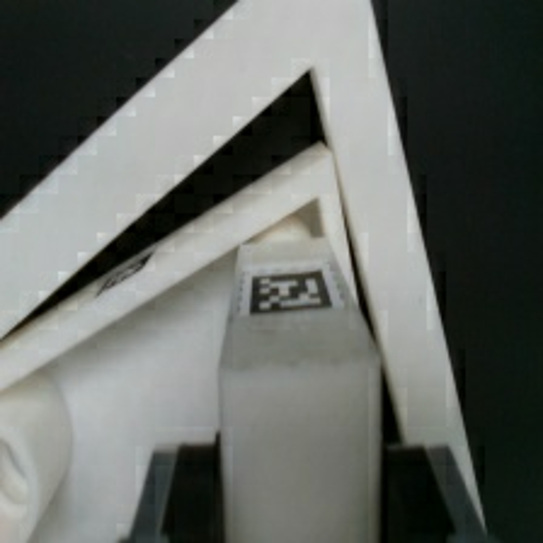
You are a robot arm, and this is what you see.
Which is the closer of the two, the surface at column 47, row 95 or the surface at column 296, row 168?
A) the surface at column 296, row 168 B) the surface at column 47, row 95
A

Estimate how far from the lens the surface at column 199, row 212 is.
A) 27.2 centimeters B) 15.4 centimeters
B

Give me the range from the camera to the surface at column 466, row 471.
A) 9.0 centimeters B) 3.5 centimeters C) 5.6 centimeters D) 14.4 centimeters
D

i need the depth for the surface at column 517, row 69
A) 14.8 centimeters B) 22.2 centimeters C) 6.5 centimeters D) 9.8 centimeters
A

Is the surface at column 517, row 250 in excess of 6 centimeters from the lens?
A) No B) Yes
B

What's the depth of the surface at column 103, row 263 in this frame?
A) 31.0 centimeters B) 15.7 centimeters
B

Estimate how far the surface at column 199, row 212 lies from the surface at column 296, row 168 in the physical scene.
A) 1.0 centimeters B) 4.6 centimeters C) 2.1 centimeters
B

